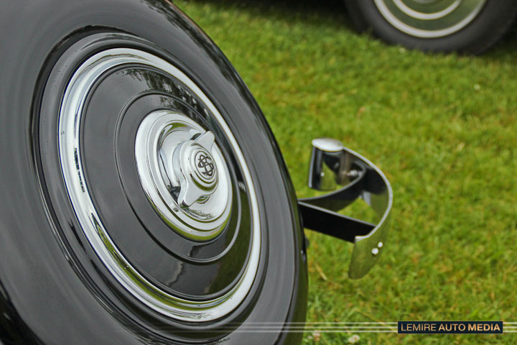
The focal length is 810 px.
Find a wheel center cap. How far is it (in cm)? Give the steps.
Pixel: (184, 175)
Edge pixels: (154, 113), (212, 238)
Size in pixels = sqrt((212 - 154)^2 + (238 - 113)^2) = 138 px
Real size: about 22.3 cm
Depth = focal length * real size / size in pixels = 810 * 22.3 / 138 = 130.9 cm
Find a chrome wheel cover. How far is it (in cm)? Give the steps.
Pixel: (180, 225)
Edge pixels: (85, 61), (215, 318)
Size in pixels = sqrt((215 - 85)^2 + (318 - 61)^2) = 288 px
Real size: about 43.4 cm
Depth = focal length * real size / size in pixels = 810 * 43.4 / 288 = 122.1 cm
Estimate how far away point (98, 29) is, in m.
1.310
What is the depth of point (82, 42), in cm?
127.6
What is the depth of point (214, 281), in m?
1.313
